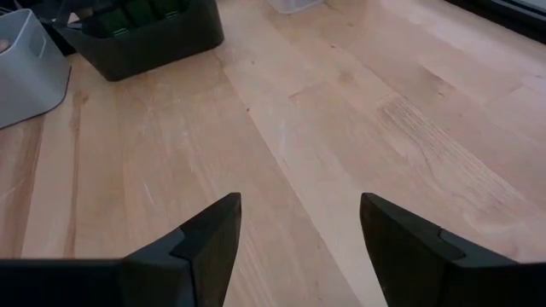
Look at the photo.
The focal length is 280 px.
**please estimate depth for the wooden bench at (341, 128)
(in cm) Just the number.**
26

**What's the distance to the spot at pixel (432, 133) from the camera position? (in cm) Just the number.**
24

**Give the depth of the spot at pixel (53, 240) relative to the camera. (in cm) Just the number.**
24

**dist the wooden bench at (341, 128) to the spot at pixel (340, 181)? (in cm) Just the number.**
6

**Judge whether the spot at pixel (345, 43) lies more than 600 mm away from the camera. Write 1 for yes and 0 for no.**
0

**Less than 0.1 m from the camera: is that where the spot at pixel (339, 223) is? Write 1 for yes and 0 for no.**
0

